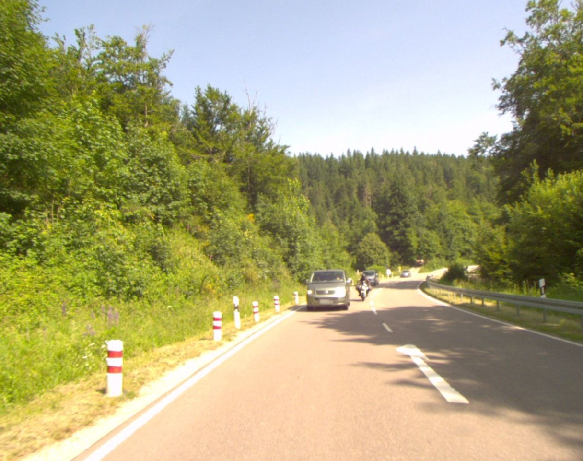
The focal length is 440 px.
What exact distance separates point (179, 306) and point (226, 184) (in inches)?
687

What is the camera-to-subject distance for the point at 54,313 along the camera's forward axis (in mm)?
10946

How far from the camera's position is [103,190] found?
78.1 feet

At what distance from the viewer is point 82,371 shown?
302 inches

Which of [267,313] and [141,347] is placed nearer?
[141,347]

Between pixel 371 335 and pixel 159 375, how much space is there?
6.38m

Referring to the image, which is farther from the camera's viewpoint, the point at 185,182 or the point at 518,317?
the point at 185,182

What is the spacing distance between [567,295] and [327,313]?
9386 millimetres

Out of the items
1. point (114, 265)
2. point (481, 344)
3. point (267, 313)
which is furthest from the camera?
point (267, 313)

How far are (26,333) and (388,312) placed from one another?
14.2 meters

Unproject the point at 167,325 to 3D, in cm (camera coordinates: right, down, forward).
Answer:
(-385, 300, 1359)

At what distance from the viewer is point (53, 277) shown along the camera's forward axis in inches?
551

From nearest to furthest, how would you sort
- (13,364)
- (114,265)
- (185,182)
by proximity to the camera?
1. (13,364)
2. (114,265)
3. (185,182)

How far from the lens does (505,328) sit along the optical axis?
12574 millimetres

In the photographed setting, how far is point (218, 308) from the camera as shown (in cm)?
1683

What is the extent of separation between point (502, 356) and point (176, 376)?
6.37 meters

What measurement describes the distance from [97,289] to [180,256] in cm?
844

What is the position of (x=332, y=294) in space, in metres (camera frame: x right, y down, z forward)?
(1.95, 3.03, 20.20)

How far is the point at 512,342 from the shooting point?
32.9ft

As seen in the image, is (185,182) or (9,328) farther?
(185,182)

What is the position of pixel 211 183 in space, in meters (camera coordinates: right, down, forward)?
(-5.61, -3.26, 32.17)

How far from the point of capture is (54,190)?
54.2ft

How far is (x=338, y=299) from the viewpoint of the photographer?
66.1 ft
